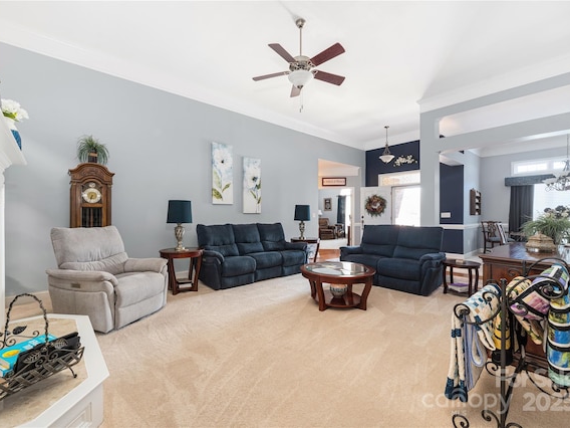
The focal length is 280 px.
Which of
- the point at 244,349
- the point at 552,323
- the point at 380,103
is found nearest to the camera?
the point at 552,323

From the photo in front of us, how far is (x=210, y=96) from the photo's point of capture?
4.96 m

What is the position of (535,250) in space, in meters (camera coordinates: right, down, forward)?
(2.26, 0.33, 2.56)

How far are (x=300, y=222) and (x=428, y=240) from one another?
115 inches

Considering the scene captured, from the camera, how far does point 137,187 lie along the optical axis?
13.7 ft

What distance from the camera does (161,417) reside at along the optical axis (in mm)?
1552

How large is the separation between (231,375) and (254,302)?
1573mm

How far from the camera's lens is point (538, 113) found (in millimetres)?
5818

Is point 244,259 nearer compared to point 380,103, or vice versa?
point 244,259

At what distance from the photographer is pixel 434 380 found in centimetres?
194

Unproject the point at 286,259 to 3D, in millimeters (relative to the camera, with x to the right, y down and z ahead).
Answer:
(21, 820, 4947)

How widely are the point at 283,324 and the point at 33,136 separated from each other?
12.4ft

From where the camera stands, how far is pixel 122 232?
4.05 metres

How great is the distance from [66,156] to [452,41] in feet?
16.9

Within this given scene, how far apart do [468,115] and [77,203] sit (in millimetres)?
6908

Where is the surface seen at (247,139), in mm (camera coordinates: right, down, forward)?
(-771, -1514, 5596)

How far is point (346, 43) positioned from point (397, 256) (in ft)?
10.4

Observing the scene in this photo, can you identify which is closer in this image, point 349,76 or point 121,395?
point 121,395

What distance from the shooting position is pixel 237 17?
9.98 ft

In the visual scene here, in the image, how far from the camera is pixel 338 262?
3994 millimetres

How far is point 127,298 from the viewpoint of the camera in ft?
8.84

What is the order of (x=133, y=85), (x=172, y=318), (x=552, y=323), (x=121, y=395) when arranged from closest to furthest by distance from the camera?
(x=552, y=323) → (x=121, y=395) → (x=172, y=318) → (x=133, y=85)
